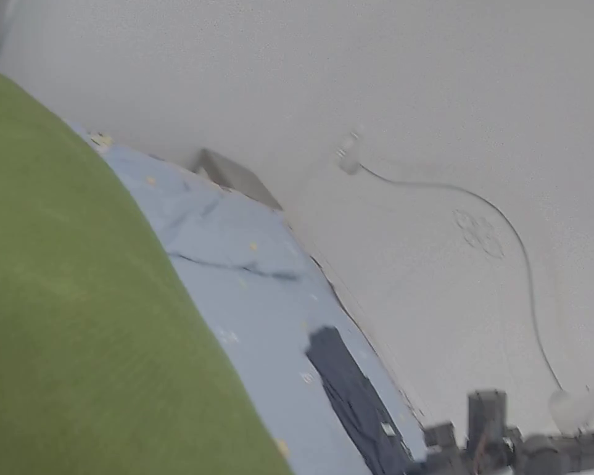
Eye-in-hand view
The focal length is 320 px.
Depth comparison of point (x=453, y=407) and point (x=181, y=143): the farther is point (x=181, y=143).
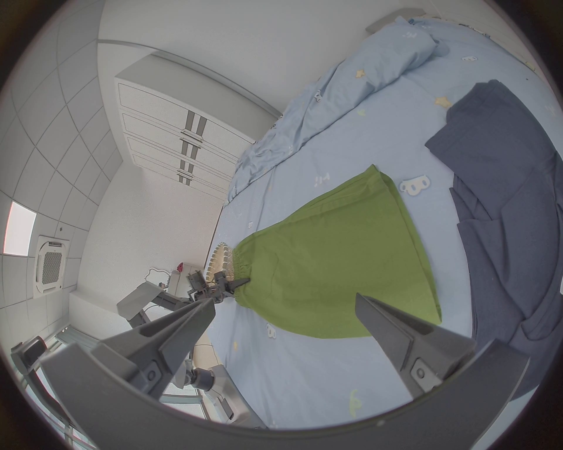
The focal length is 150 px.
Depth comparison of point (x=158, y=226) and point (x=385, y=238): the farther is point (x=158, y=226).
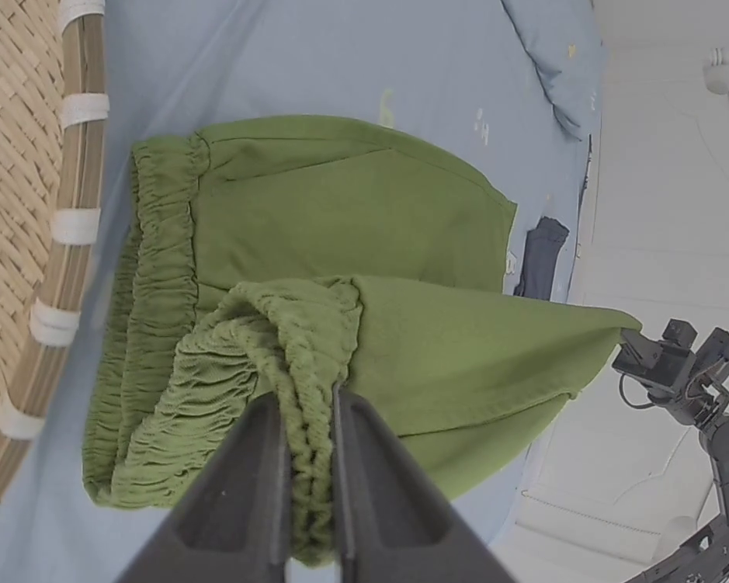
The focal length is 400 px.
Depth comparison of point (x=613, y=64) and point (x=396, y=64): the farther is point (x=613, y=64).
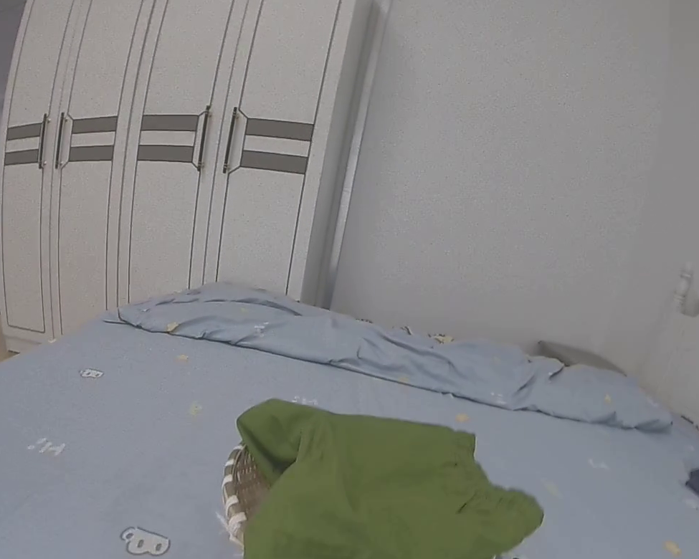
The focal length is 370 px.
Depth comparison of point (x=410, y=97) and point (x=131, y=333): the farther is point (x=410, y=97).
